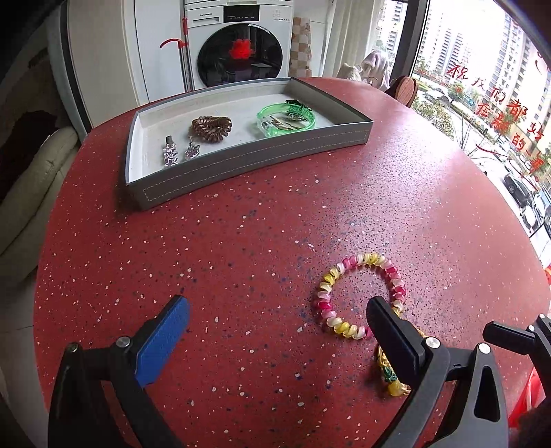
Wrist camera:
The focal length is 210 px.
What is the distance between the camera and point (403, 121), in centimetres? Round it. Approx. 33 centimetres.
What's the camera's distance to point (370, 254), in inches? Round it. Approx. 6 inches.
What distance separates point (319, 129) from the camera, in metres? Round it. Approx. 0.20 metres.
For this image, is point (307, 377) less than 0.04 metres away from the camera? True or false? False.
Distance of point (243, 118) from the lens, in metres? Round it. Approx. 0.27 metres.
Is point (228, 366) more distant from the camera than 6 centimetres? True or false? True.
